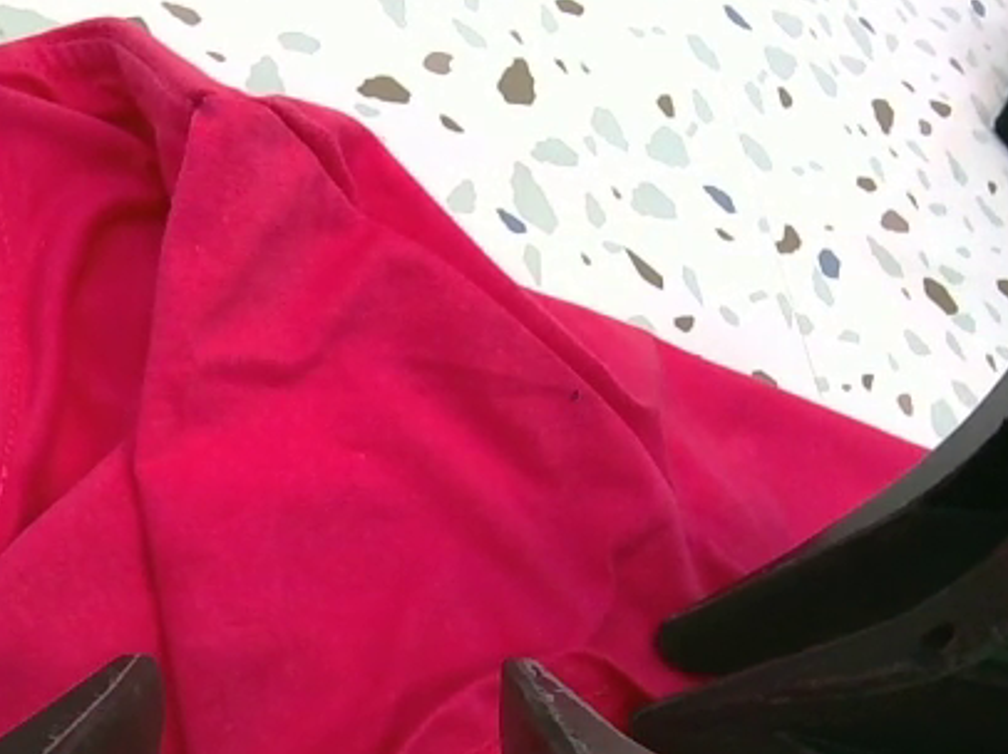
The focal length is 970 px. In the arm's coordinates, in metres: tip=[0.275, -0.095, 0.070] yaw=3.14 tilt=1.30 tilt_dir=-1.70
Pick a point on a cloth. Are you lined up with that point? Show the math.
Cloth: at (224, 415)
Spot straight below the gripper: (232, 740)
Error right in the picture ≈ -0.008 m
Error up in the picture ≈ 0.069 m
Picture right, in the arm's axes = (cos(yaw), sin(yaw)) = (cos(3.14), sin(3.14)) = (-1.000, 0.002)
Picture up, in the arm's axes = (-sin(yaw), cos(yaw)) = (-0.002, -1.000)
Move = error right * picture right + error up * picture up = -0.008 * (-1.000, 0.002) + 0.069 * (-0.002, -1.000) = (0.008, -0.069) m
Goal = tip + move = (0.275, -0.095) + (0.008, -0.069) = (0.283, -0.164) m
Distance to move = sqrt(0.008^2 + (-0.069)^2) = 0.069 m
Lined up (within 0.02 m)? 0.069 >= 0.02, so no
